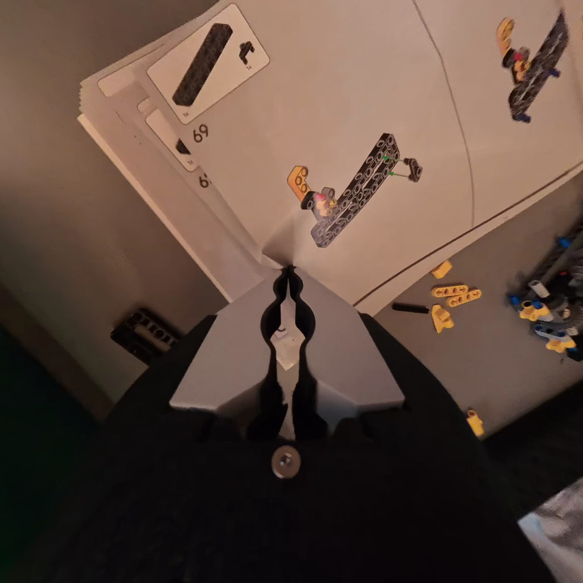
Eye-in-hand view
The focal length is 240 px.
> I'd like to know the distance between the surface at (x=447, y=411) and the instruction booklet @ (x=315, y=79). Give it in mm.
I'd say 170 mm.
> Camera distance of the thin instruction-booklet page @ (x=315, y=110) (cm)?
About 14.1 cm from the camera.
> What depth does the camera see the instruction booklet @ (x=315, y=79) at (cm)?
13.8 cm or so.
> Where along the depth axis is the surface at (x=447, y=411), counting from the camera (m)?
About 0.063 m from the camera.
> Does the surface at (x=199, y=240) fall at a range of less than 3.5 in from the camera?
No
